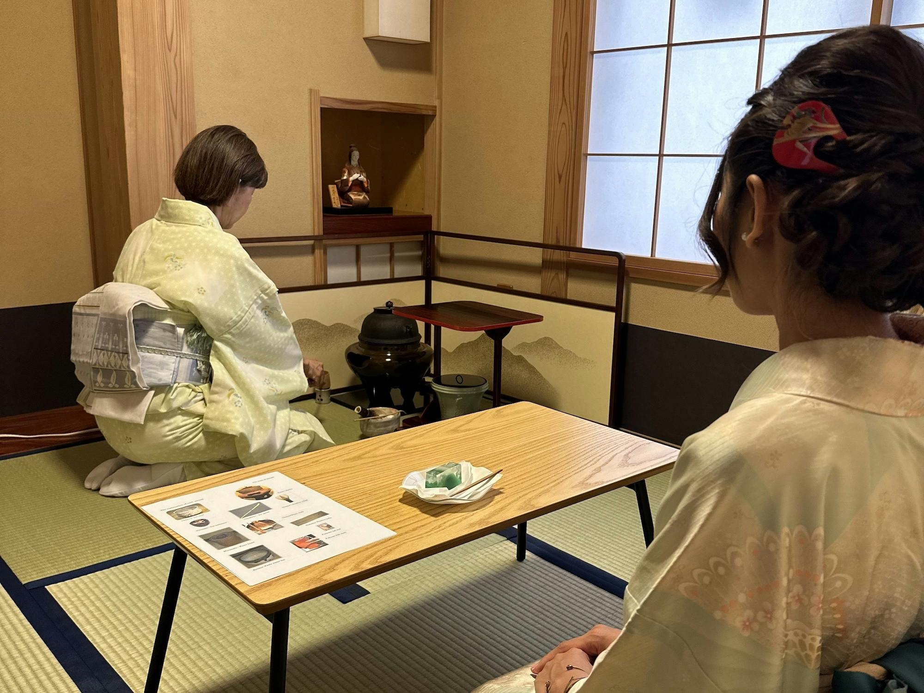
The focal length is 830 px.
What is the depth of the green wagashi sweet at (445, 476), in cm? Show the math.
Edges: (425, 477), (461, 477)
True size ~ 7.3 cm
Size in the image = 461 - 425 = 36 px
Depth = focal length * true size / size in the image = 830 * 7.3 / 36 = 168.3 cm
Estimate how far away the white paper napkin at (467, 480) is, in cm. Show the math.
Edges: (406, 491), (500, 475)
True size ~ 19.0 cm
Size in the image = sqrt((500 - 406)**2 + (491 - 475)**2) = 95 px
Depth = focal length * true size / size in the image = 830 * 19.0 / 95 = 166.0 cm
